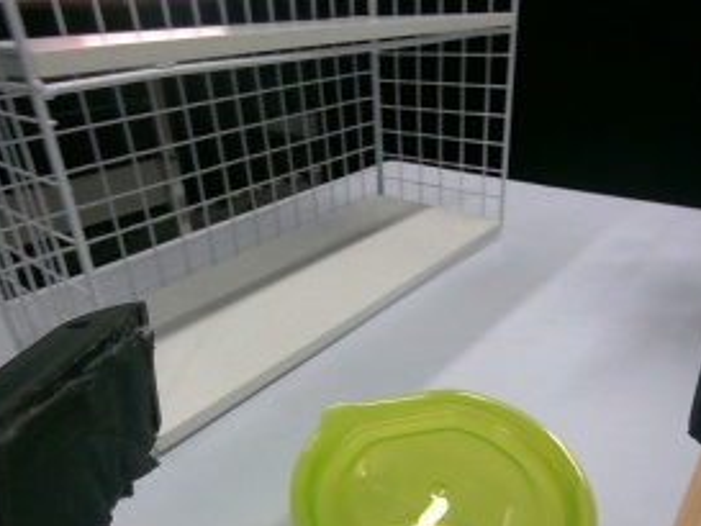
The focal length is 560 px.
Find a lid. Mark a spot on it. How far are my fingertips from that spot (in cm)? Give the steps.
Where the fingertips would meet: pixel (423, 340), depth ≈ 11.2 cm
Lid: pixel (442, 504), depth ≈ 19.4 cm
Ahead = object depth - fingertip depth = 19.4 - 11.2 = 8.2 cm
Right of the fingertips ≈ 1.5 cm
Down from the fingertips ≈ 6.2 cm
Straight-line distance = √(ahead² + right² + down²) = √(8.2² + 1.5² + 6.2²) = 10.4 cm
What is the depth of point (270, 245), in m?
0.513
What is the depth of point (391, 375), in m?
0.355
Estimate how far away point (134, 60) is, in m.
0.238
